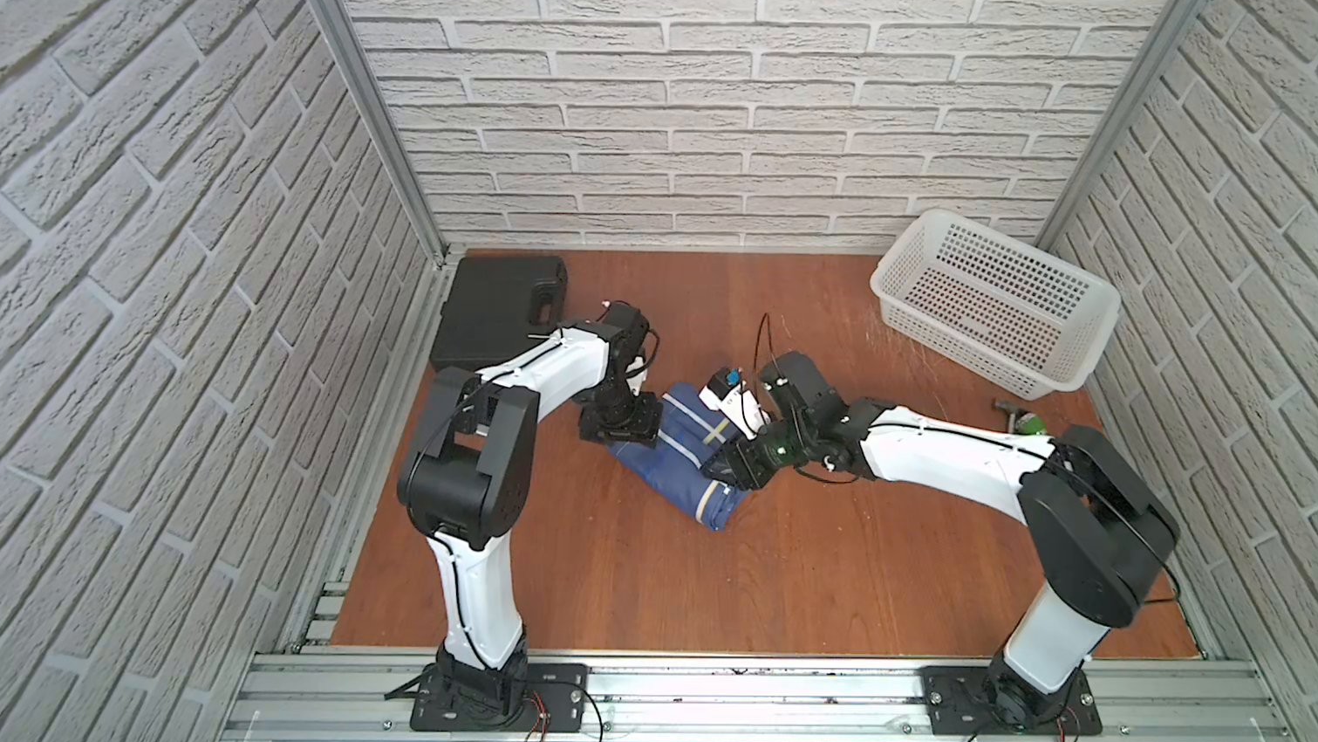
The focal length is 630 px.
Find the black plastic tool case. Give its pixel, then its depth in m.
(493, 302), 1.071 m
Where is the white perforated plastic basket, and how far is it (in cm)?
(1024, 320), 112.0 cm
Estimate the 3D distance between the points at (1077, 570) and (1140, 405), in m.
0.650
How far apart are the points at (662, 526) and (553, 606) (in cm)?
17.3
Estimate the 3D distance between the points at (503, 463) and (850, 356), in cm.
69.7
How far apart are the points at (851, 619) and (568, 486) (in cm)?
43.2
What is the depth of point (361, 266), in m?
1.001
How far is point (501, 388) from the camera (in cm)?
55.1
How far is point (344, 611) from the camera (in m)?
0.825
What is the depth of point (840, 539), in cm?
88.8
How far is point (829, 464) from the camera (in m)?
0.665
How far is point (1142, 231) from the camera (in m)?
0.984
